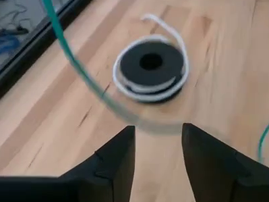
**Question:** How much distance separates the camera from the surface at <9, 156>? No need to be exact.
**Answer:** 0.23 meters.

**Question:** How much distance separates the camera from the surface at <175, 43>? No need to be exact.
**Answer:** 0.29 meters.

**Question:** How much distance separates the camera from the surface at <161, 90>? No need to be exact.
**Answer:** 0.24 meters.

